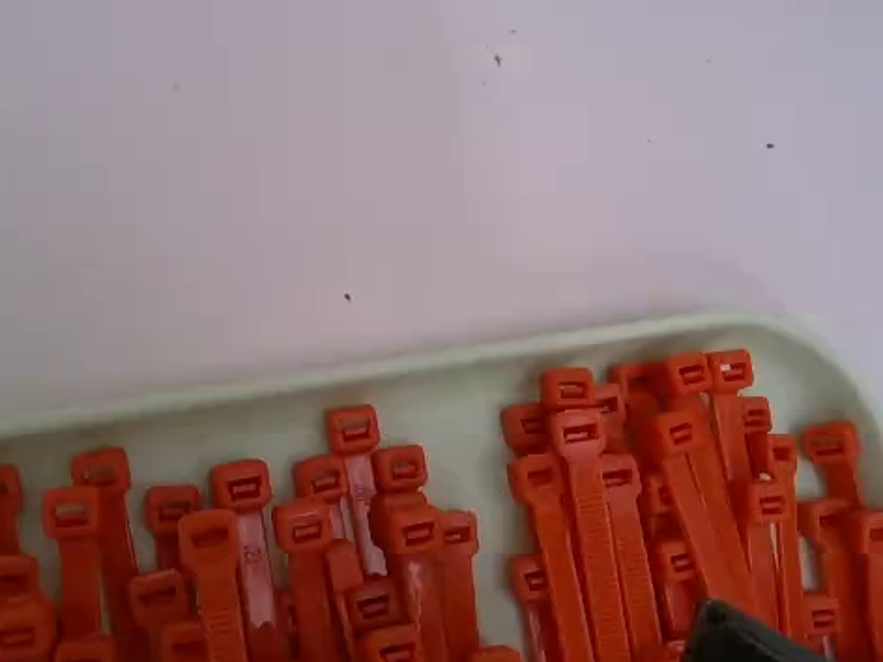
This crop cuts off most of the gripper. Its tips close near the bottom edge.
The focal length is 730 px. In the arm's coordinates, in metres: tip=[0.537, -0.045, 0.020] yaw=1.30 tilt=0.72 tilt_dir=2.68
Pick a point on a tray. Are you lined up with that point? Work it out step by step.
Tray: pixel (436, 401)
Spot straight below the gripper: (307, 627)
Error right in the picture ≈ 0.026 m
Error up in the picture ≈ 0.041 m
Picture right, in the arm's axes = (cos(yaw), sin(yaw)) = (cos(1.30), sin(1.30)) = (0.267, 0.964)
Picture up, in the arm's axes = (-sin(yaw), cos(yaw)) = (-0.964, 0.267)
Move = error right · picture right + error up · picture up = 0.026 · (0.267, 0.964) + 0.041 · (-0.964, 0.267) = (-0.033, 0.036) m
Target = tip + move = (0.537, -0.045) + (-0.033, 0.036) = (0.504, -0.009) m
Length of the move = √((-0.033)² + 0.036²) = 0.049 m
Lined up (within 0.02 m)? 0.049 ≥ 0.02, so no
